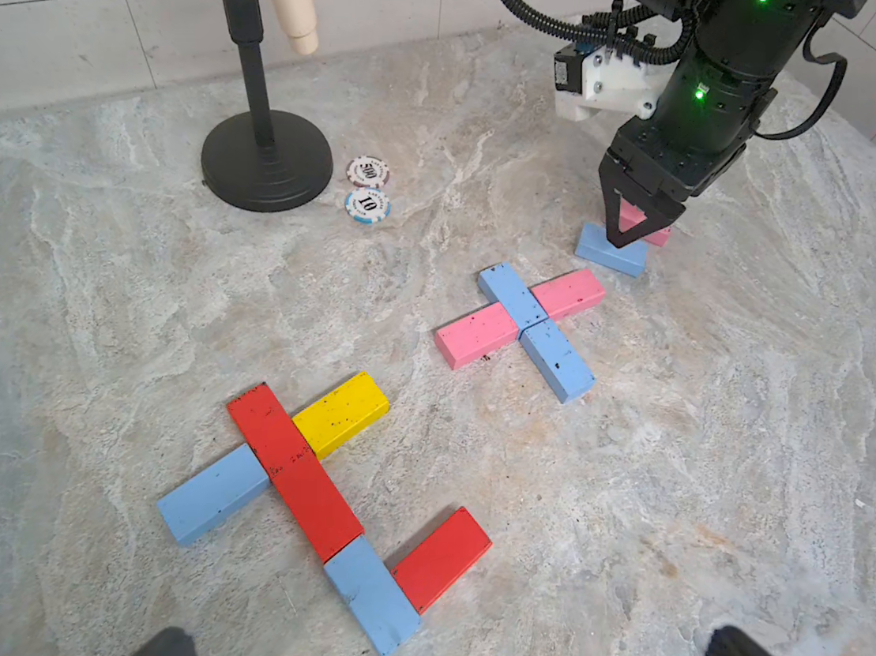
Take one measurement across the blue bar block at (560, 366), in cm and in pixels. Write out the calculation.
Actual span: about 6.3 cm
Edge pixels: (532, 327), (582, 395)
Span in the image = sqrt((582 - 532)^2 + (395 - 327)^2) = 84 px
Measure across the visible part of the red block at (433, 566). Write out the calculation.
Actual span: about 5.8 cm
Edge pixels: (405, 593), (478, 525)
Span in the image = sqrt((478 - 405)^2 + (593 - 525)^2) = 100 px
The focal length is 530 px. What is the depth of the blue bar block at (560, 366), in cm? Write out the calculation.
Depth = focal length * actual span / span in the image = 530 * 6.3 / 84 = 39.8 cm
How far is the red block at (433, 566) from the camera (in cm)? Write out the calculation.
Depth = focal length * actual span / span in the image = 530 * 5.8 / 100 = 30.7 cm
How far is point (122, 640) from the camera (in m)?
0.293
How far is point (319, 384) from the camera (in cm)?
38.7
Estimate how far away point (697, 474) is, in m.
0.393
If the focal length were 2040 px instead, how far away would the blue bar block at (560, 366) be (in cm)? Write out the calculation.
Depth = focal length * actual span / span in the image = 2040 * 6.3 / 84 = 153.0 cm
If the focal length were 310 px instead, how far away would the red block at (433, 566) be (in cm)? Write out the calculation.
Depth = focal length * actual span / span in the image = 310 * 5.8 / 100 = 18.0 cm
